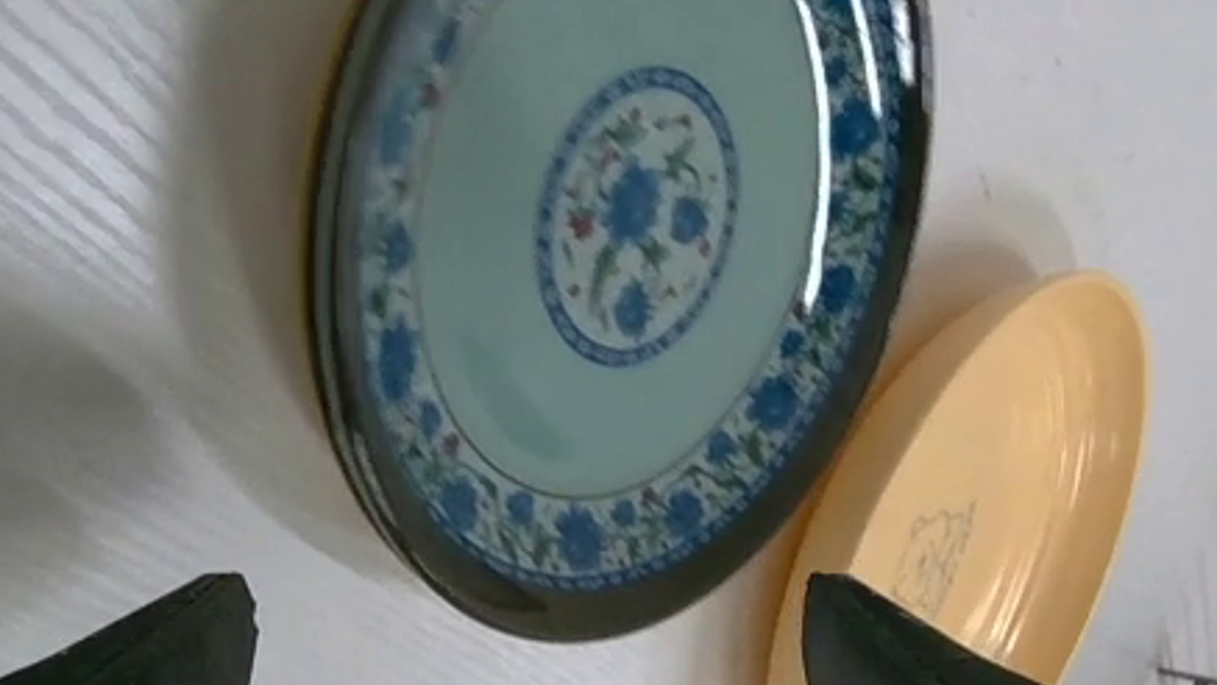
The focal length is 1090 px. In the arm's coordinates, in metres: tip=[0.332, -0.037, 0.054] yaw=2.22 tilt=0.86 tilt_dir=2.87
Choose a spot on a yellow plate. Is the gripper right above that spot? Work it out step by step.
Yellow plate: at (978, 491)
Going straight down, the gripper lands at: (407, 535)
Gap right in the image ~ 0.231 m
Gap up in the image ~ -0.071 m, after correcting for the viewing angle (in raw pixels, the point is above the landing spot)
Image right, in the arm's axes = (cos(yaw), sin(yaw)) = (cos(2.22), sin(2.22)) = (-0.605, 0.797)
Image up, in the arm's axes = (-sin(yaw), cos(yaw)) = (-0.797, -0.605)
Move = gap right * image right + gap up * image up = 0.231 * (-0.605, 0.797) + (-0.071) * (-0.797, -0.605) = (-0.083, 0.227) m
New position = tip + move = (0.332, -0.037) + (-0.083, 0.227) = (0.249, 0.190) m
Length of the move = sqrt((-0.083)**2 + 0.227**2) = 0.242 m
Lined up (within 0.02 m)? 0.242 >= 0.02, so no
